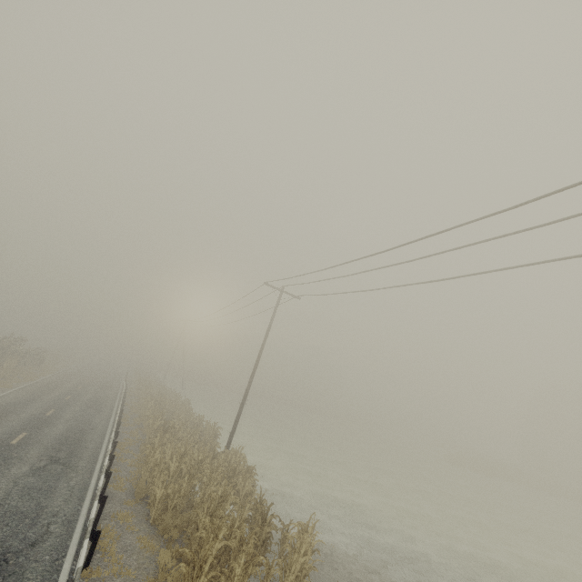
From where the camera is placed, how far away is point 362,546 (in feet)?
43.2

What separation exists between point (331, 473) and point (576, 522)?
90.7 feet

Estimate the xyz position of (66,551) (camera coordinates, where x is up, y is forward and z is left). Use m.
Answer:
(-6.95, 7.76, 5.98)

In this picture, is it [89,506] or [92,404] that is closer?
[89,506]

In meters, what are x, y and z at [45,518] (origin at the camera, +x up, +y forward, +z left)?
(-6.85, 8.75, 7.37)

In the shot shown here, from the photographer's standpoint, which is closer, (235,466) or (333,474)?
(235,466)

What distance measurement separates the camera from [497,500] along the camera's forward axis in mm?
30812

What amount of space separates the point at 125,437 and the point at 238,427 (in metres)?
17.7

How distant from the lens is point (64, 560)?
7.44 m

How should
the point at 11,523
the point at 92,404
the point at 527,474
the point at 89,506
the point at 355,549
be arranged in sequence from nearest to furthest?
1. the point at 11,523
2. the point at 89,506
3. the point at 355,549
4. the point at 92,404
5. the point at 527,474

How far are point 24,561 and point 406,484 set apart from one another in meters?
30.2

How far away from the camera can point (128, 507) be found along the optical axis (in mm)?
10852

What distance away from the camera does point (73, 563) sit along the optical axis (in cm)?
747

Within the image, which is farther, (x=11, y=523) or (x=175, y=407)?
(x=175, y=407)

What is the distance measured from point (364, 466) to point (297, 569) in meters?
26.4

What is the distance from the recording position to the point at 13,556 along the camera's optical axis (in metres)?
7.10

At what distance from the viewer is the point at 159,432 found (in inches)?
659

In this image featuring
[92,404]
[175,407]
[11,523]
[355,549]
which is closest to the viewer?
[11,523]
